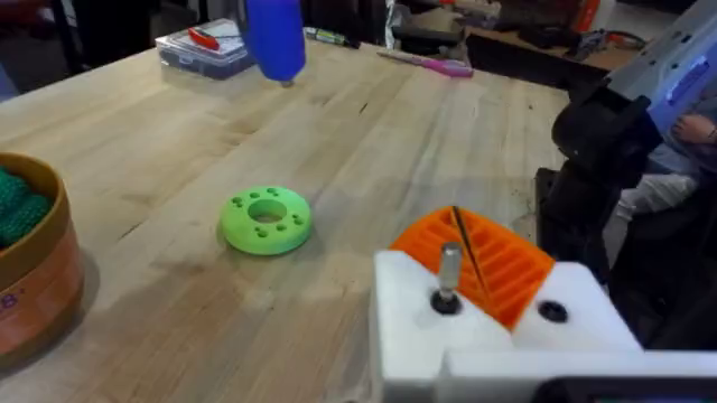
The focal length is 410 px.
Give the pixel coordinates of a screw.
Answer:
[447,272]

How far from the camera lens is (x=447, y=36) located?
137.1cm

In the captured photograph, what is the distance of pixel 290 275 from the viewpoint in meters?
0.367

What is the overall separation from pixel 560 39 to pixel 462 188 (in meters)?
1.554

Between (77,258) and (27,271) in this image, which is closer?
(27,271)

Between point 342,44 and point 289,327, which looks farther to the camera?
point 342,44

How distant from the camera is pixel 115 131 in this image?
1.695ft

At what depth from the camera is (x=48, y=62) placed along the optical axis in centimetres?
259.9

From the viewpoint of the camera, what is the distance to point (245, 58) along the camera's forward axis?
0.718 m

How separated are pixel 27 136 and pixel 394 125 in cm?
47.7

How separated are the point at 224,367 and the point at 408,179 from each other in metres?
0.317

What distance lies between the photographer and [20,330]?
0.255 meters

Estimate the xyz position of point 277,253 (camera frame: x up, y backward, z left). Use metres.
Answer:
(-0.045, -0.382, 0.073)

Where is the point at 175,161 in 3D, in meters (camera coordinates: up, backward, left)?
(0.052, -0.483, 0.213)

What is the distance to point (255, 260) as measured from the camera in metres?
0.376

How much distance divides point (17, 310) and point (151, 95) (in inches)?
17.24

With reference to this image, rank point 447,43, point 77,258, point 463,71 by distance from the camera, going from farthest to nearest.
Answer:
point 447,43 > point 463,71 > point 77,258

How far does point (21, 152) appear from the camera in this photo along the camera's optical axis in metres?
0.458
